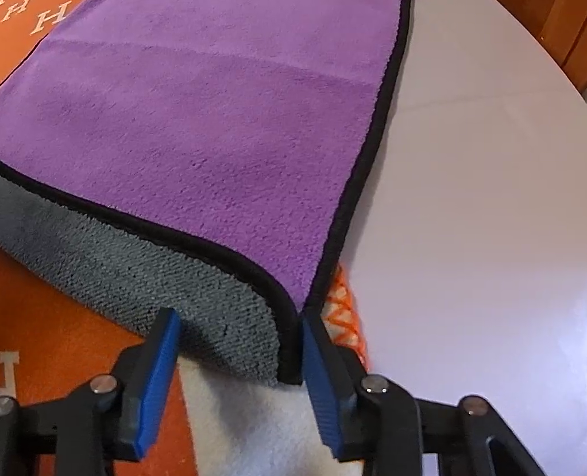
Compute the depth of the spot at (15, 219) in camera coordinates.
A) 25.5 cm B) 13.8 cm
B
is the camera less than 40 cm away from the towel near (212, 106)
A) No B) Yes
B
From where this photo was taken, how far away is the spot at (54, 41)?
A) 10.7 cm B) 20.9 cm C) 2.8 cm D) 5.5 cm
B
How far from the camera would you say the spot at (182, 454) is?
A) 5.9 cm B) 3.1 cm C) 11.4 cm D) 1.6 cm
C
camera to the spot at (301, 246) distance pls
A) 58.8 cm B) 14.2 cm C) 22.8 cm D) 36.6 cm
B
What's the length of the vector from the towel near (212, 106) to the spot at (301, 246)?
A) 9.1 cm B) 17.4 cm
A
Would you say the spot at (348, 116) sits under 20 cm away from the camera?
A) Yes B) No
A
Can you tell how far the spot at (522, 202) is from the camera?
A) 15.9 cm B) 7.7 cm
A
